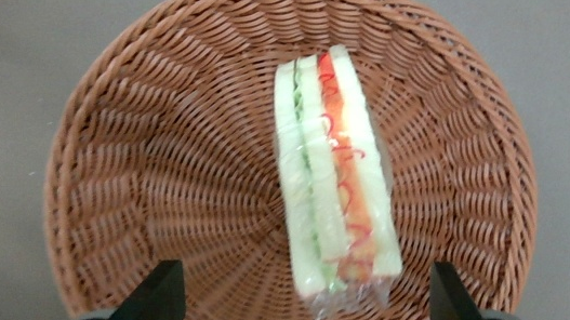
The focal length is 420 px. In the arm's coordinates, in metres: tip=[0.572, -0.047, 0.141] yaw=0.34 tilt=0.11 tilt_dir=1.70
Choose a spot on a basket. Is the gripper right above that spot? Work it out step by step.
Basket: at (156, 141)
Where the gripper would land: (312, 253)
Offset right in the picture ≈ -0.111 m
Offset up in the picture ≈ 0.041 m
Picture right, in the arm's axes = (cos(yaw), sin(yaw)) = (cos(0.34), sin(0.34)) = (0.943, 0.333)
Picture up, in the arm's axes = (-sin(yaw), cos(yaw)) = (-0.333, 0.943)
Move = offset right * picture right + offset up * picture up = -0.111 * (0.943, 0.333) + 0.041 * (-0.333, 0.943) = (-0.118, 0.002) m
Target = tip + move = (0.572, -0.047) + (-0.118, 0.002) = (0.454, -0.045) m
Distance to move = sqrt((-0.118)^2 + 0.002^2) = 0.118 m
Lined up (within 0.02 m)? 0.118 >= 0.02, so no
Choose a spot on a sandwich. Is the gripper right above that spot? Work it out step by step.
Sandwich: at (333, 183)
Where the gripper would land: (312, 253)
Offset right in the picture ≈ 0.010 m
Offset up in the picture ≈ 0.027 m
Picture right, in the arm's axes = (cos(yaw), sin(yaw)) = (cos(0.34), sin(0.34)) = (0.943, 0.333)
Picture up, in the arm's axes = (-sin(yaw), cos(yaw)) = (-0.333, 0.943)
Move = offset right * picture right + offset up * picture up = 0.010 * (0.943, 0.333) + 0.027 * (-0.333, 0.943) = (0.000, 0.029) m
Target = tip + move = (0.572, -0.047) + (0.000, 0.029) = (0.572, -0.018) m
Distance to move = sqrt(0.000^2 + 0.029^2) = 0.029 m
Lined up (within 0.02 m)? 0.029 >= 0.02, so no
